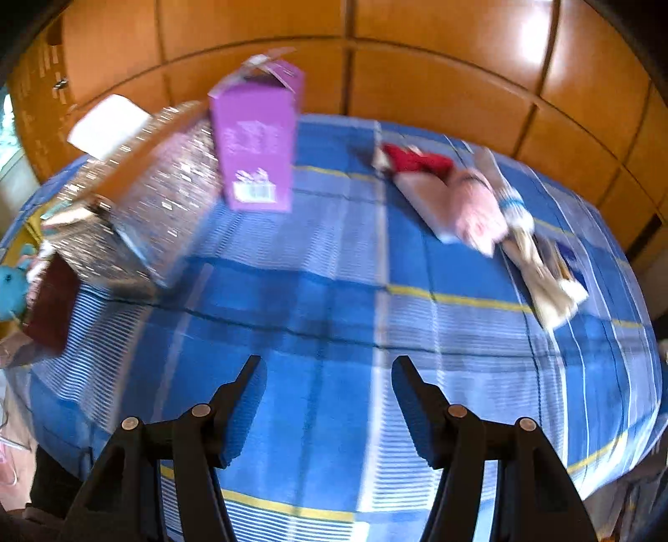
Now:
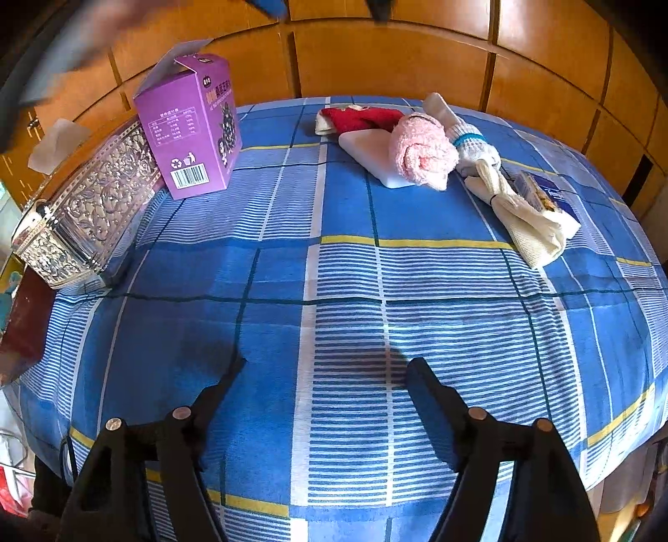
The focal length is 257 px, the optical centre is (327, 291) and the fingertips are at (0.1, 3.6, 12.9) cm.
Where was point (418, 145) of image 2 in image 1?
[477, 213]
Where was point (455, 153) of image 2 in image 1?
[504, 224]
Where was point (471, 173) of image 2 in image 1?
[508, 236]
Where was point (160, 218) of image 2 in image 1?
[218, 229]
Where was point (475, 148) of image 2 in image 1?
[516, 214]
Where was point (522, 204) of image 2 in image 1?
[546, 275]
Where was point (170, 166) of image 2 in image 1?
[235, 176]
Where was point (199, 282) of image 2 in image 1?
[275, 313]
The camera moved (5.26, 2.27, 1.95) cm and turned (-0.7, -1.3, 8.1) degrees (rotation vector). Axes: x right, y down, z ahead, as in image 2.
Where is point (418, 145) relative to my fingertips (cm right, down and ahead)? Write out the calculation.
Same point in image 1: (477, 213)
Lens distortion: too large to triangulate
Depth: about 15.4 cm
Right of the camera: about 6.5 cm
Down from the camera: about -10.5 cm
Offset = (right, down, depth) - fingertips = (6.5, -10.5, 15.4) - (0.1, 3.6, 12.9) = (6.4, -14.1, 2.5) cm
Between the fingers? no
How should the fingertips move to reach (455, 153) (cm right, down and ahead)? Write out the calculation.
Same point in image 1: (504, 224)
Lens distortion: too large to triangulate
Depth: about 15.7 cm
Right of the camera: about 9.7 cm
Down from the camera: about -10.5 cm
Offset = (right, down, depth) - fingertips = (9.7, -10.5, 15.7) - (0.1, 3.6, 12.9) = (9.6, -14.1, 2.8) cm
Between the fingers? no
